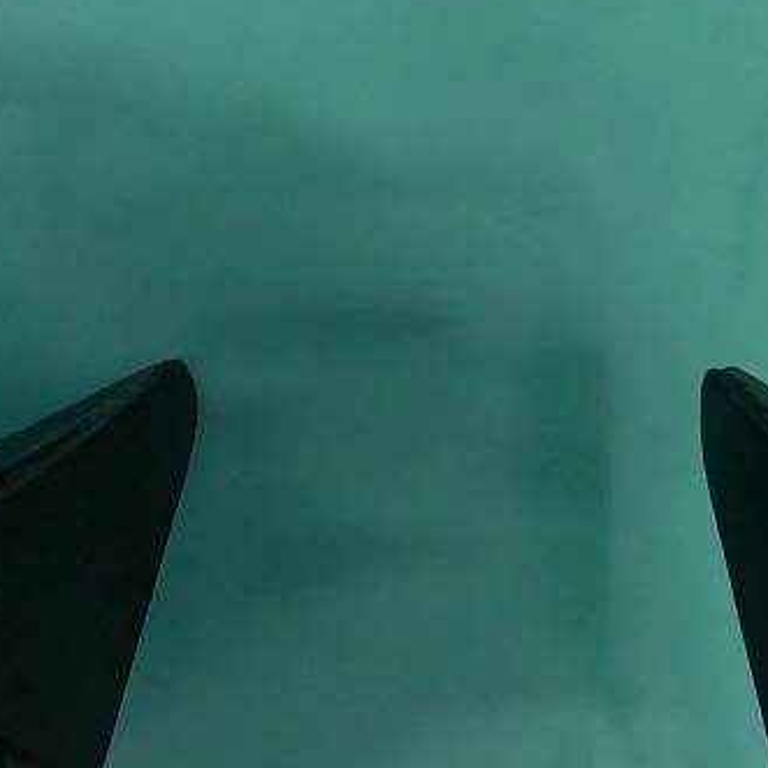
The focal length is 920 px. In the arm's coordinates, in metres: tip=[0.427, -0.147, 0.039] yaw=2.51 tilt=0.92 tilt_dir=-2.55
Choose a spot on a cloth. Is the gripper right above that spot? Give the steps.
Cloth: pixel (462, 80)
Where the gripper would land: (408, 365)
Error right in the picture ≈ 0.009 m
Error up in the picture ≈ 0.052 m
Picture right, in the arm's axes = (cos(yaw), sin(yaw)) = (cos(2.51), sin(2.51)) = (-0.807, 0.590)
Picture up, in the arm's axes = (-sin(yaw), cos(yaw)) = (-0.590, -0.807)
Move = error right × picture right + error up × picture up = 0.009 × (-0.807, 0.590) + 0.052 × (-0.590, -0.807) = (-0.038, -0.037) m
New position = tip + move = (0.427, -0.147) + (-0.038, -0.037) = (0.389, -0.184) m
Length of the move = √((-0.038)² + (-0.037)²) = 0.053 m
Lined up (within 0.02 m)? 0.053 ≥ 0.02, so no
